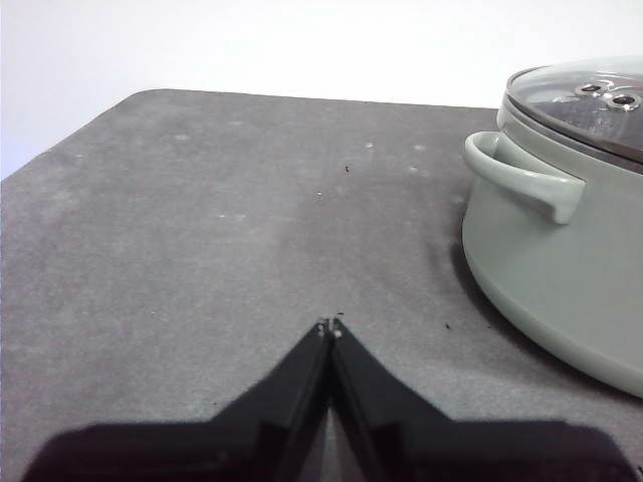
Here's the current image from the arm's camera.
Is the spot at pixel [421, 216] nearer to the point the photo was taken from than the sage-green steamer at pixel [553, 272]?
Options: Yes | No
No
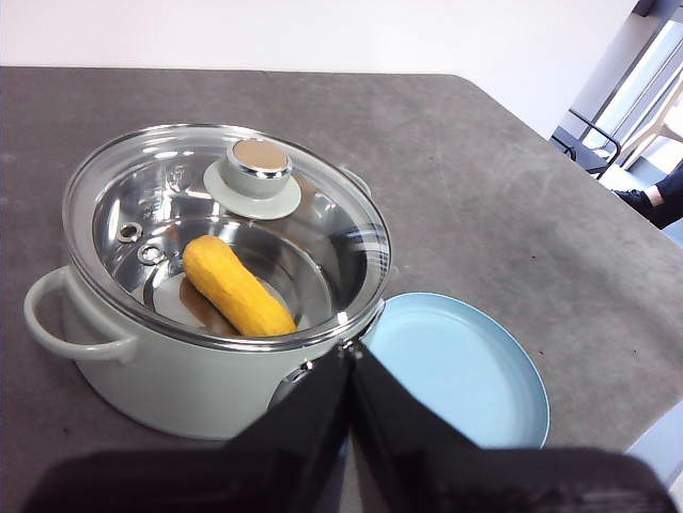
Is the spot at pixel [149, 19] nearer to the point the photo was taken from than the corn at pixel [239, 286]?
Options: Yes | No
No
